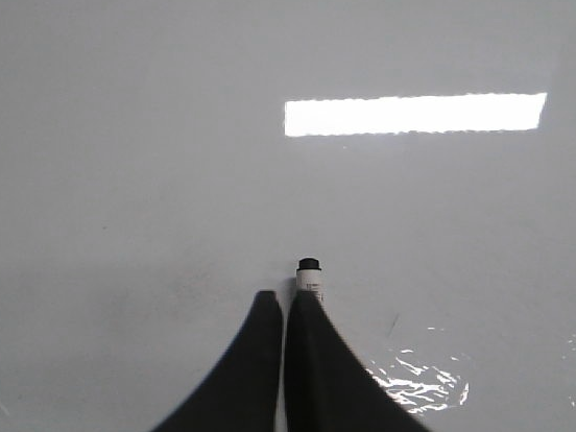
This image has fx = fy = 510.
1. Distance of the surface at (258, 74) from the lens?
About 38.0cm.
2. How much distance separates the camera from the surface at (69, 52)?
About 37.2cm.
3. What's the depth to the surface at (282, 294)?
About 34.6cm.
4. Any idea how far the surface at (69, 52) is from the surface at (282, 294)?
About 23.3cm.
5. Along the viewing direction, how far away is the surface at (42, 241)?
About 34.0cm.
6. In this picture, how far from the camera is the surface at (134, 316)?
About 33.5cm.
